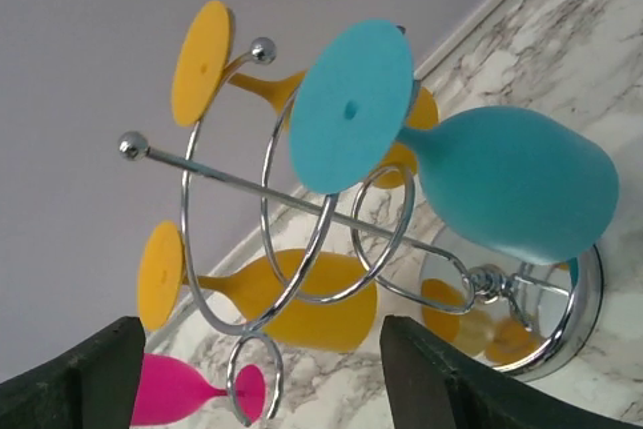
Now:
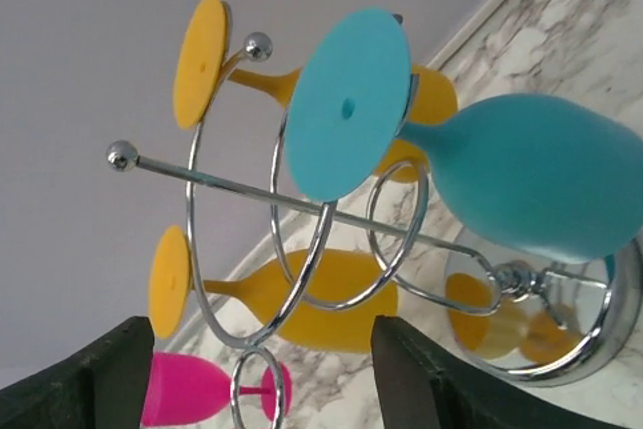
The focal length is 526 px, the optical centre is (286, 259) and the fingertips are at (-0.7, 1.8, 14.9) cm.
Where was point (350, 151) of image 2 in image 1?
[351, 150]
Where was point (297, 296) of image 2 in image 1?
[294, 288]
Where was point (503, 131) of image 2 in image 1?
[489, 137]
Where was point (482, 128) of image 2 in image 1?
[470, 135]
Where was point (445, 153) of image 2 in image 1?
[435, 157]
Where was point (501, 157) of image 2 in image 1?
[486, 162]
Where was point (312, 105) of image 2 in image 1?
[315, 106]
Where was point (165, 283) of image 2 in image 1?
[155, 278]
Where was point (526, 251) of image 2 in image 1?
[501, 251]
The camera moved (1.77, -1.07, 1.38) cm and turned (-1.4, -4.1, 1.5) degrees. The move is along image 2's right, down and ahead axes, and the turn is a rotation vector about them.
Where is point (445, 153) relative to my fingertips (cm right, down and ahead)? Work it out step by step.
Same point in image 1: (435, 157)
Lens distortion: small
With the camera's turn undone = (435, 157) rotated by (1.4, 4.1, -1.5) degrees = (474, 137)
Parallax in x = 474 - 445 = 29 px
Pixels from centre = 474 - 286 = 188 px
Depth = (focal length · move right - pixels from centre · move ahead) / parallax = (526 · 1.77 - 188 · 1.38) / 29 = (931.02 - 259.44) / 29 = 671.58 / 29 = 23.2 cm
Right of the camera = (x - centre x) · depth / focal length = (445 - 286) · 23.2 / 526 = 7.0 cm
Down from the camera = (y - centre y) · depth / focal length = (153 - 259) · 23.2 / 526 = -4.7 cm
Offset = (right, down, depth) - fingertips = (7.0, -4.7, 23.2) - (-0.7, 1.8, 14.9) = (7.7, -6.5, 8.3) cm
Is that point where the fingertips would close? no
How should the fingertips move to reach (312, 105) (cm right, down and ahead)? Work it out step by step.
Same point in image 1: (315, 106)
Lens distortion: small
With the camera's turn undone = (315, 106) rotated by (1.4, 4.1, -1.5) degrees = (349, 90)
Parallax in x = 349 - 312 = 37 px
Pixels from centre = 349 - 286 = 63 px
Depth = (focal length · move right - pixels from centre · move ahead) / parallax = (526 · 1.77 - 63 · 1.38) / 37 = (931.02 - 86.94) / 37 = 844.08 / 37 = 22.8 cm
Right of the camera = (x - centre x) · depth / focal length = (312 - 286) · 22.8 / 526 = 1.1 cm
Down from the camera = (y - centre y) · depth / focal length = (105 - 259) · 22.8 / 526 = -6.7 cm
Offset = (right, down, depth) - fingertips = (1.1, -6.7, 22.8) - (-0.7, 1.8, 14.9) = (1.8, -8.5, 7.9) cm
Is that point where the fingertips would close? no
